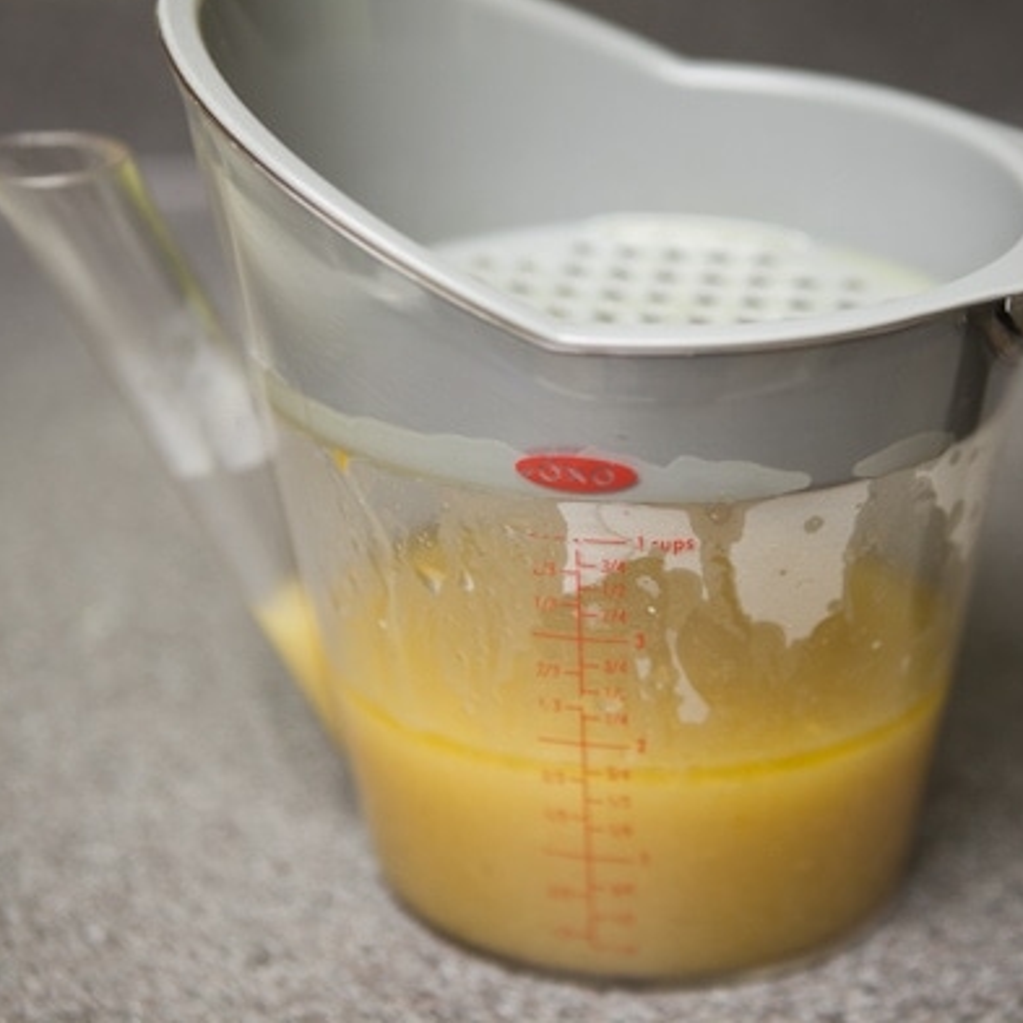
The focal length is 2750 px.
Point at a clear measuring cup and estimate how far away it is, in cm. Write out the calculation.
Location: (639, 701)
Edges: (331, 680), (935, 722)
Apparent span = sqrt((935 - 331)^2 + (722 - 680)^2) = 605 px
Real span ≈ 11.2 cm
Depth = focal length * real span / apparent span = 2750 * 11.2 / 605 = 50.9 cm
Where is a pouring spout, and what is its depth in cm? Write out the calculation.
Location: (160, 352)
Edges: (35, 134), (326, 722)
Apparent span = sqrt((326 - 35)^2 + (722 - 134)^2) = 656 px
Real span ≈ 12.9 cm
Depth = focal length * real span / apparent span = 2750 * 12.9 / 656 = 54.1 cm
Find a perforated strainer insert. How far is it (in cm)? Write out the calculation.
Location: (678, 272)
Edges: (443, 251), (927, 282)
Apparent span = sqrt((927 - 443)^2 + (282 - 251)^2) = 485 px
Real span ≈ 10.0 cm
Depth = focal length * real span / apparent span = 2750 * 10.0 / 485 = 56.7 cm
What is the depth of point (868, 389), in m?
0.468
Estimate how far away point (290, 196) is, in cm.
46.2
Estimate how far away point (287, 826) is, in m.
0.587
